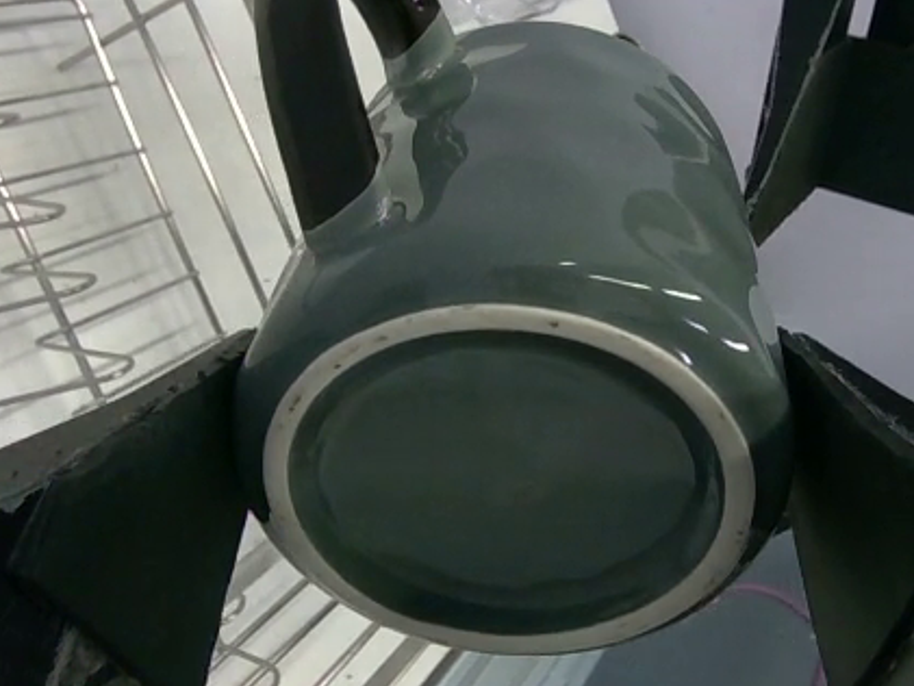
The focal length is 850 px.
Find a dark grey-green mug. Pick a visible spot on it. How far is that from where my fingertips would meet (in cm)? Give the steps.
Where the fingertips would meet: at (515, 376), depth ≈ 14.8 cm
Dark grey-green mug: at (513, 409), depth ≈ 11.4 cm
Forward = object depth - fingertip depth = 11.4 - 14.8 = -3.4 cm
Right of the fingertips ≈ 0.2 cm
Down from the fingertips ≈ -0.1 cm
Straight-line distance = √(forward² + right² + down²) = √((-3.4)² + 0.2² + (-0.1)²) = 3.4 cm
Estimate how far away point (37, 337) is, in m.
0.339
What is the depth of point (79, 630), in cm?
8.2
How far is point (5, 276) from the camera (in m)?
0.334
